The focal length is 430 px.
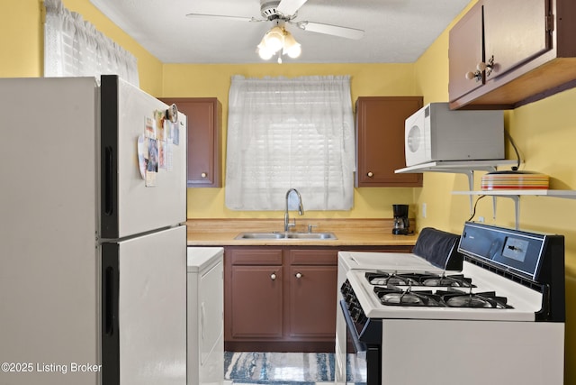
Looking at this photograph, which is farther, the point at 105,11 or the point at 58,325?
the point at 105,11

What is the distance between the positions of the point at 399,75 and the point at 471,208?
1.81 m

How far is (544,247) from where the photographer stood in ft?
4.76

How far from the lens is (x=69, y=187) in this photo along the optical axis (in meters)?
1.22

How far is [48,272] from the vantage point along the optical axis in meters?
1.23

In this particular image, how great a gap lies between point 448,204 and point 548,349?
1.64 metres

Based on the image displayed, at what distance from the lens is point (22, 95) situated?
4.02 feet

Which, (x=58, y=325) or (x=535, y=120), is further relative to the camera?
(x=535, y=120)

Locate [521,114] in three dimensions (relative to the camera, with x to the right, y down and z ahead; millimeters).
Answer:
(1107, -367, 2031)

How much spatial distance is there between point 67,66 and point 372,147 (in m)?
2.30

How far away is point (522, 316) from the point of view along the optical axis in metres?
1.44

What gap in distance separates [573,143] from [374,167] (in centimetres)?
198

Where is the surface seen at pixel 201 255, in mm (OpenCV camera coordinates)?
(-478, 346, 2357)

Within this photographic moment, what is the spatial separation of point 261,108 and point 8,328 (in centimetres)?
291

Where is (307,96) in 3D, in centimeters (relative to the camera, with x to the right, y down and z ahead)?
(17, -86, 385)

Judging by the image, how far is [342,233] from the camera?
12.6 feet

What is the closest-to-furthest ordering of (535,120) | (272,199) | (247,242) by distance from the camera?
1. (535,120)
2. (247,242)
3. (272,199)

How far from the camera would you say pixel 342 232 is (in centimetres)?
389

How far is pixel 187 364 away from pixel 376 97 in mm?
2544

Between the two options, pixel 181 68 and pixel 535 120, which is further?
pixel 181 68

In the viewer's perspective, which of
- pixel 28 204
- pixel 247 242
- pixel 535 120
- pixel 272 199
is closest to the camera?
pixel 28 204

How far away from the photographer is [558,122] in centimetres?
175

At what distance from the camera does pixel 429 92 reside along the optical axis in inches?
134
